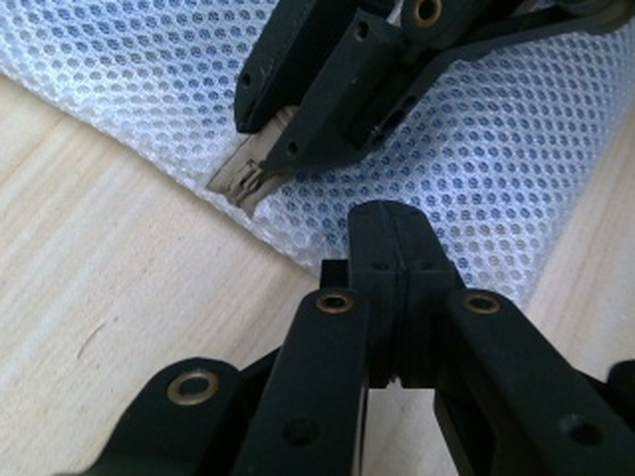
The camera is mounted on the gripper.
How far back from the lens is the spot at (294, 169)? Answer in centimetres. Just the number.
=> 10.0
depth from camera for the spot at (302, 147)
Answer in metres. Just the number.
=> 0.093
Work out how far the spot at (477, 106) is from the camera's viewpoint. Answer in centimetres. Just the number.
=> 12.0
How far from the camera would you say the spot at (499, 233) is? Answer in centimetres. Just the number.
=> 11.3
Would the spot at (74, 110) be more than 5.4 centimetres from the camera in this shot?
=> Yes.
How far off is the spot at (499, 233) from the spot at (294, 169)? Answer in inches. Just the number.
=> 2.3
